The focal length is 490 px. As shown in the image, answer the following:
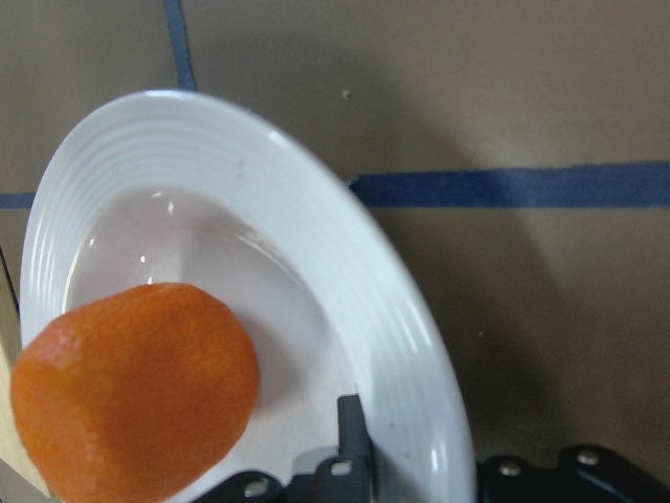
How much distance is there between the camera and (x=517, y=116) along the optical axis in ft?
0.379

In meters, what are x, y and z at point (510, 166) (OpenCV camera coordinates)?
(0.043, -0.021, 0.120)

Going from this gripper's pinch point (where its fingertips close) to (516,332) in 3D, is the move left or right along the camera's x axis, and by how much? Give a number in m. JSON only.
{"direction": "right", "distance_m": 0.036}

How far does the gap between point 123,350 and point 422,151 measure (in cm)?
10.6

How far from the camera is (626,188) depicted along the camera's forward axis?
0.106 metres

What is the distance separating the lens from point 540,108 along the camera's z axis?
0.112 metres

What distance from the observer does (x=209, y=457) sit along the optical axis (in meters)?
0.163

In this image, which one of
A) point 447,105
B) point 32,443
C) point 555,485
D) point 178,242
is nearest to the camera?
point 555,485

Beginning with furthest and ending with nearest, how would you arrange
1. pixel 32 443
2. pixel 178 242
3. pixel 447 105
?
pixel 178 242
pixel 32 443
pixel 447 105

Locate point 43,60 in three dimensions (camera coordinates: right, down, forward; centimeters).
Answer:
(-14.4, -9.4, 23.7)

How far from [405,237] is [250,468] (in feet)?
0.409

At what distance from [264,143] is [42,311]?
15.8 centimetres

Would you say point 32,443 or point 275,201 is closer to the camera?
point 275,201

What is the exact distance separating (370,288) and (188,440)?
8.3 cm

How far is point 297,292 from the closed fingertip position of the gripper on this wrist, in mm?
51

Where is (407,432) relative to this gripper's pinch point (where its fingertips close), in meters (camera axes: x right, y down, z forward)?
(0.005, -0.014, -0.043)

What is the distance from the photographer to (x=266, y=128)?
0.127 meters

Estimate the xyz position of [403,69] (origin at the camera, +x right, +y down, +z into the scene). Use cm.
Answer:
(1.8, -4.8, 12.9)

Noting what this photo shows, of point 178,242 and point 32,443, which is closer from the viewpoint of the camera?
point 32,443

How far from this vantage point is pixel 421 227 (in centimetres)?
13.9

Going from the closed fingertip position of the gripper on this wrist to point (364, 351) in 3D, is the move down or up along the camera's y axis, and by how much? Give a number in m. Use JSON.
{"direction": "up", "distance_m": 0.033}

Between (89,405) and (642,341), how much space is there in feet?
0.481

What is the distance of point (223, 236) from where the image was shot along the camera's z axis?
0.174 metres

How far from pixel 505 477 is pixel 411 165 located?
81mm

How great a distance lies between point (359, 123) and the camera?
0.464 feet

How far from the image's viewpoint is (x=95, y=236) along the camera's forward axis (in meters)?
0.191

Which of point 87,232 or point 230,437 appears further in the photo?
point 87,232
